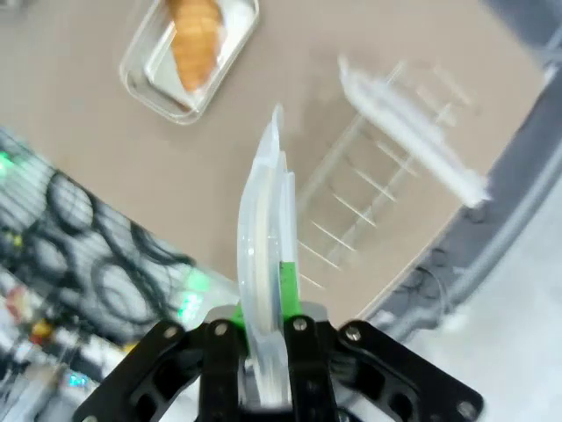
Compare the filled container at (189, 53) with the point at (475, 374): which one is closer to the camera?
filled container at (189, 53)
